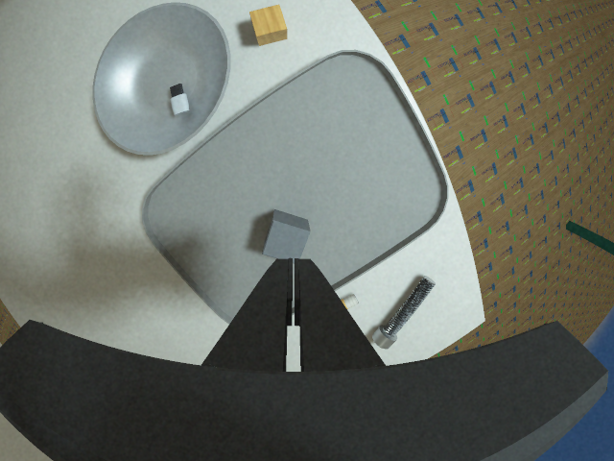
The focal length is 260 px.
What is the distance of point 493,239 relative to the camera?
3.920ft

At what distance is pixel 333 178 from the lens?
0.832 feet

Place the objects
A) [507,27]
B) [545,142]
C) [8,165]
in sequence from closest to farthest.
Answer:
[8,165] → [507,27] → [545,142]

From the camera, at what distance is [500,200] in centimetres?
111.3

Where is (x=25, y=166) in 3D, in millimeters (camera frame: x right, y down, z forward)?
(-419, -90, 210)

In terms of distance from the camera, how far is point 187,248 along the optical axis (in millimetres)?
270

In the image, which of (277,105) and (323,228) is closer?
(277,105)

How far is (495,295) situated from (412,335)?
1500mm

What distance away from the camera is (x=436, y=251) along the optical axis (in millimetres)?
297

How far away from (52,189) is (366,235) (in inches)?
16.63

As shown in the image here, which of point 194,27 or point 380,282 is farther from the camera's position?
point 380,282

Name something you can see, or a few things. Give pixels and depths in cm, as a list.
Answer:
- bowl (151, 72): 19.7 cm
- tray (306, 167): 24.8 cm
- bolt (403, 314): 30.3 cm
- block (286, 236): 23.4 cm
- plug (178, 100): 20.1 cm

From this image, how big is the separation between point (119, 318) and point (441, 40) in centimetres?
141.3

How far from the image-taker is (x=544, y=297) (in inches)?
57.49

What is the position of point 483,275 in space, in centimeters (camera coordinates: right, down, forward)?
(104.3, 27.3, 127.6)

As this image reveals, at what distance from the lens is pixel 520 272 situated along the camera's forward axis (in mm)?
1313

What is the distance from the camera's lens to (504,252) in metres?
1.235

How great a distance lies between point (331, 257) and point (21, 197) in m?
0.487
